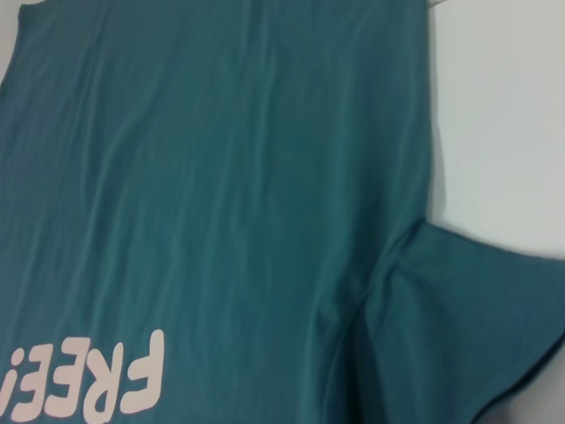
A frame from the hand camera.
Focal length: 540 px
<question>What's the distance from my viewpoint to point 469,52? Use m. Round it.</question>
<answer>0.29 metres</answer>
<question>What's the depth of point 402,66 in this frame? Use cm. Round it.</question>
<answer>31 centimetres</answer>
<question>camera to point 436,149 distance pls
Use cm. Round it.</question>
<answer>28 centimetres</answer>
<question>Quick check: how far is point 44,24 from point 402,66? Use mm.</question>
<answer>514 millimetres</answer>
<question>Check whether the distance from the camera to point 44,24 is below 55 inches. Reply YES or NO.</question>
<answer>YES</answer>
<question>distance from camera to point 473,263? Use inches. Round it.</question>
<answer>10 inches</answer>
